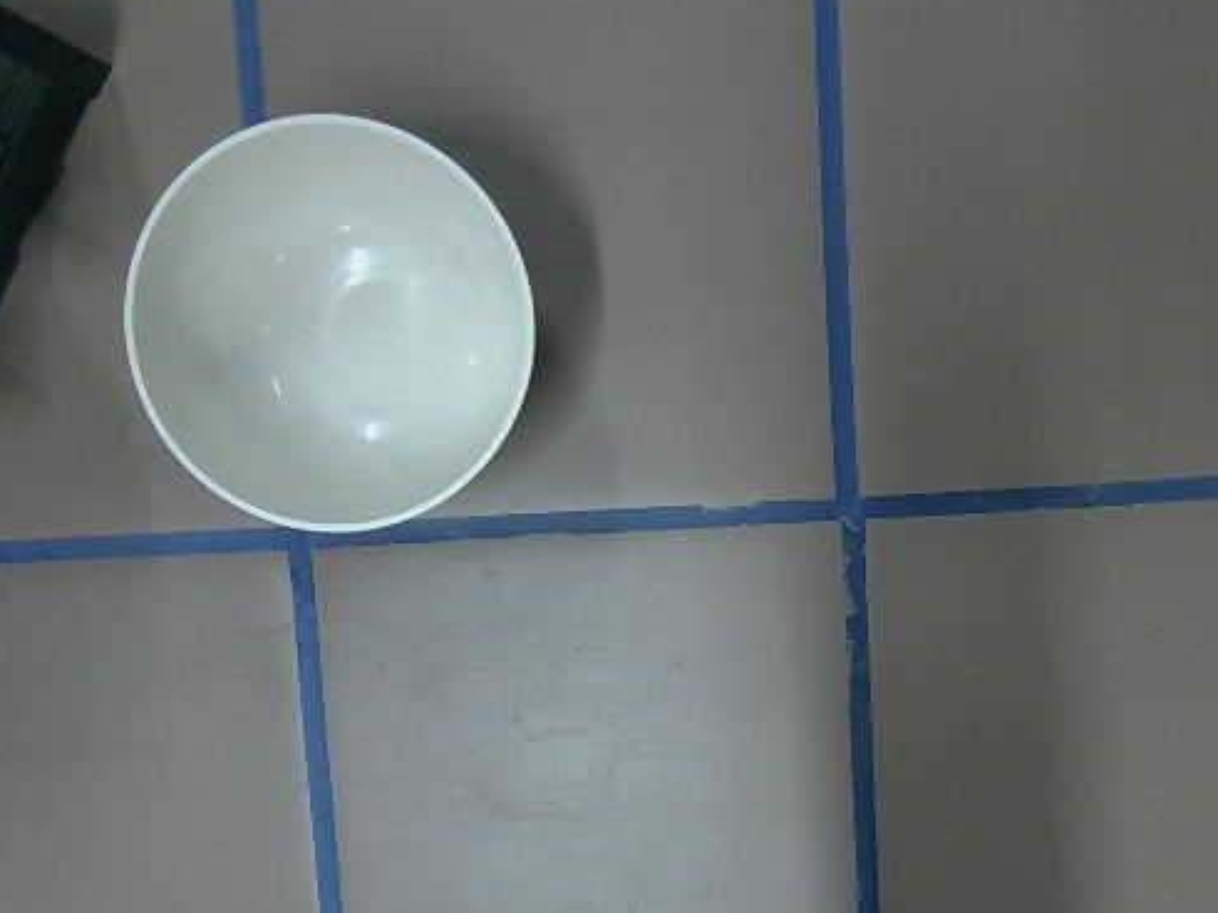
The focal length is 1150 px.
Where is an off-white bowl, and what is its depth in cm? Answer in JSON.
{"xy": [333, 318], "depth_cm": 48.5}
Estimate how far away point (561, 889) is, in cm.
51.4
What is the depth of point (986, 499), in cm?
49.3
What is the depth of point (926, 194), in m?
0.479
